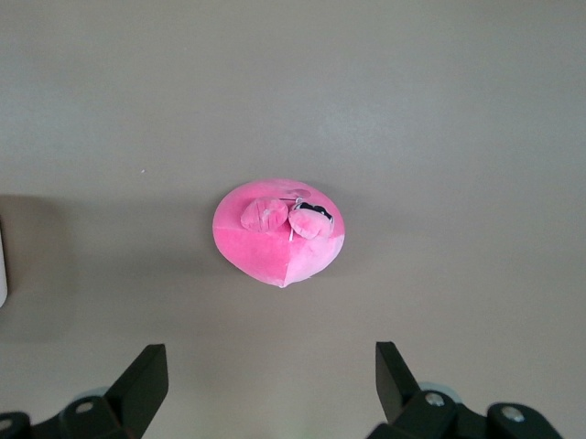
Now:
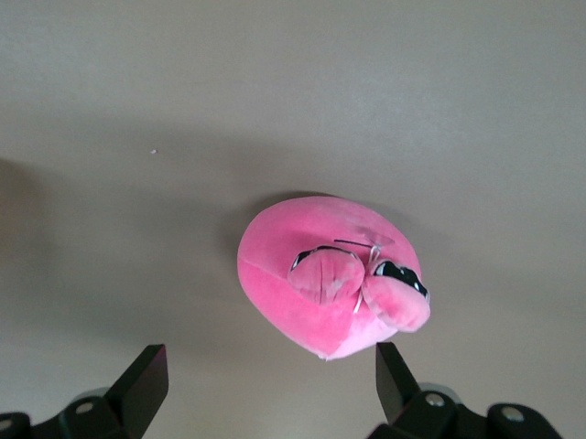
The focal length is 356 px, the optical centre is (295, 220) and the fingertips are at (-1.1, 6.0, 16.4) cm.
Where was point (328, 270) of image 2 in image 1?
[261, 207]
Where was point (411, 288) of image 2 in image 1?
[318, 213]
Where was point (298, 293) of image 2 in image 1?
[249, 230]
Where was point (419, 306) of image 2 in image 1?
[323, 221]
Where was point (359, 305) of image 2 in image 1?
[292, 234]
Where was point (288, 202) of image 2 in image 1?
[242, 186]
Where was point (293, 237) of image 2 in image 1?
[244, 202]
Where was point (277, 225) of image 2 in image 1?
[234, 198]
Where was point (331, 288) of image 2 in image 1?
[264, 215]
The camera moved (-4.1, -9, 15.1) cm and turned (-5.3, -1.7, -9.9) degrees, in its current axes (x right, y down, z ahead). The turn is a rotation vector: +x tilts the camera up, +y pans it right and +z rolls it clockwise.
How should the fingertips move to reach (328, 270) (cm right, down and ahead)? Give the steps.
In image 1: (261, 207)
Lens distortion: small
Corrected for the turn = (261, 207) rotated by (5.3, 1.7, 9.9) degrees = (277, 169)
Parallax in y = 169 − 270 = -101 px
Pixels from centre = 169 − 220 = -51 px
Depth = (focal length × move down − pixels from centre × move ahead) / parallax = (356 × (-9) − (-51) × 15.1) / (-101) = (-3204 − (-770.1)) / (-101) = -2433.9 / (-101) = 24.1 cm
Right of the camera = (x − centre x) × depth / focal length = (328 − 295) × 24.1 / 356 = 2.2 cm
Down from the camera = (y − centre y) × depth / focal length = (270 − 220) × 24.1 / 356 = 3.4 cm
Offset = (right, down, depth) − fingertips = (2.2, 3.4, 24.1) − (-1.1, 6.0, 16.4) = (3.3, -2.6, 7.7) cm
Would the fingertips close on that exact spot? no
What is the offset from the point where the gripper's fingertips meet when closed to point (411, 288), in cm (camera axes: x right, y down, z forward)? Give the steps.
In image 1: (318, 213)
Lens distortion: small
Corrected for the turn = (318, 213) rotated by (5.3, 1.7, 9.9) degrees = (332, 185)
Parallax in y = 185 − 288 = -103 px
Pixels from centre = 185 − 220 = -35 px
Depth = (focal length × move down − pixels from centre × move ahead) / parallax = (356 × (-9) − (-35) × 15.1) / (-103) = (-3204 − (-528.5)) / (-103) = -2675.5 / (-103) = 26.0 cm
Right of the camera = (x − centre x) × depth / focal length = (411 − 295) × 26.0 / 356 = 8.5 cm
Down from the camera = (y − centre y) × depth / focal length = (288 − 220) × 26.0 / 356 = 5.0 cm
Offset = (right, down, depth) − fingertips = (8.5, 5.0, 26.0) − (-1.1, 6.0, 16.4) = (9.6, -1.0, 9.6) cm
Would the fingertips close on that exact spot? no
